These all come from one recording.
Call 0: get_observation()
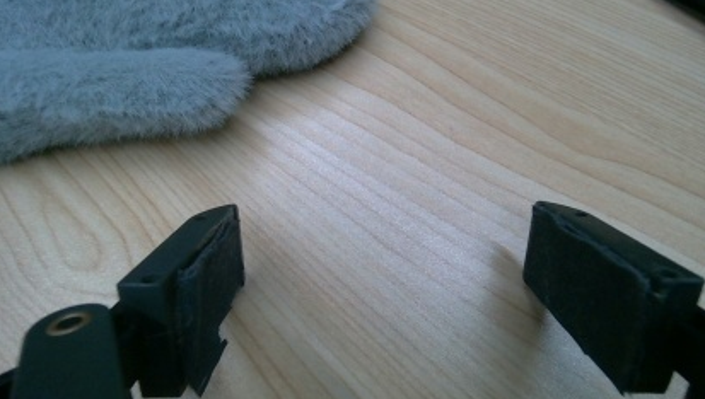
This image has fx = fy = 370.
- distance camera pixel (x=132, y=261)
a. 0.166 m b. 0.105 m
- b
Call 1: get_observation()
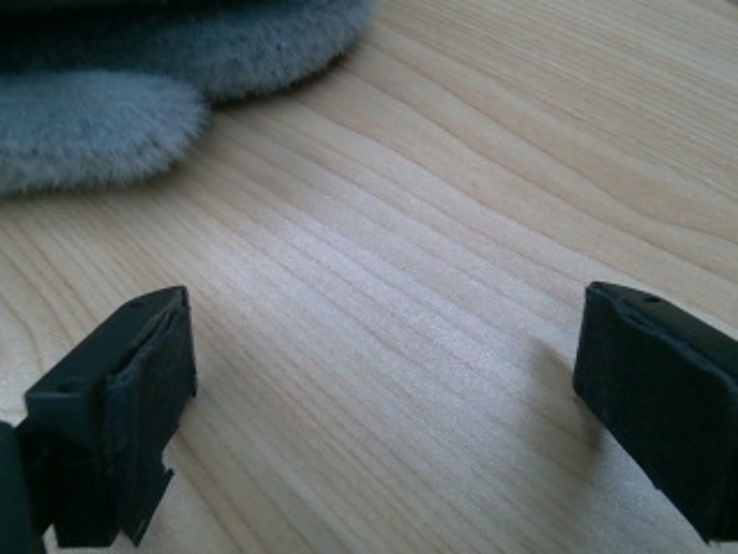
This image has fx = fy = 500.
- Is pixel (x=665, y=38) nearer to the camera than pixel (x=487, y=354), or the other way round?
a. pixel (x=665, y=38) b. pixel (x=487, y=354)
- b
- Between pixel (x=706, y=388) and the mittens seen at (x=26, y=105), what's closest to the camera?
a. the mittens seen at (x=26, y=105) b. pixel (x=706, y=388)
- b
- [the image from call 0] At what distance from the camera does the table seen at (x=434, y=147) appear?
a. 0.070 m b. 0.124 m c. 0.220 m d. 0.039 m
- b
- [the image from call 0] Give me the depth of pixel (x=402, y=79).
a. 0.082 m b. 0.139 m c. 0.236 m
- b
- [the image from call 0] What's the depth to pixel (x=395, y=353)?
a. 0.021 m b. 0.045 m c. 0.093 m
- c
